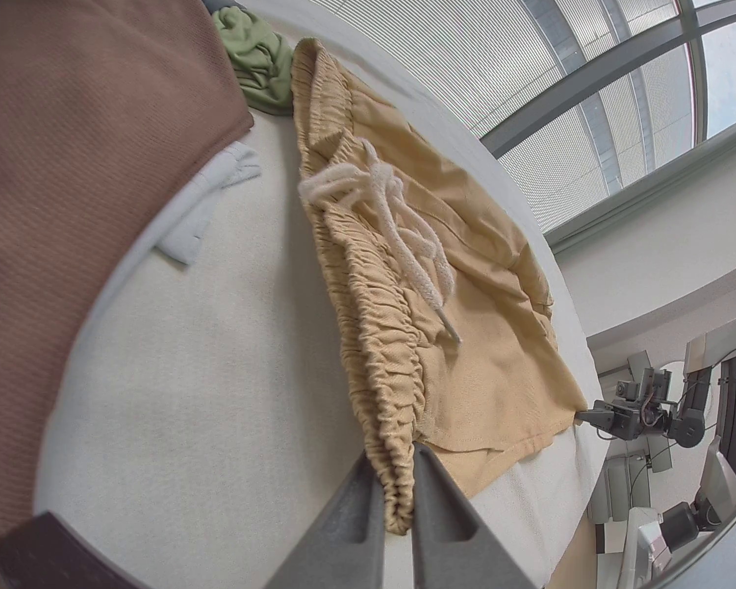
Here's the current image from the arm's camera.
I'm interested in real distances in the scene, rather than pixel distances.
Tell me how far it is between point [404, 270] and point [170, 417].
Answer: 11 centimetres
I'd like to know the distance between point [253, 121] and point [278, 455].
Answer: 20 centimetres
What's the distance between point [487, 217] and point [208, 288]?
Answer: 21 centimetres
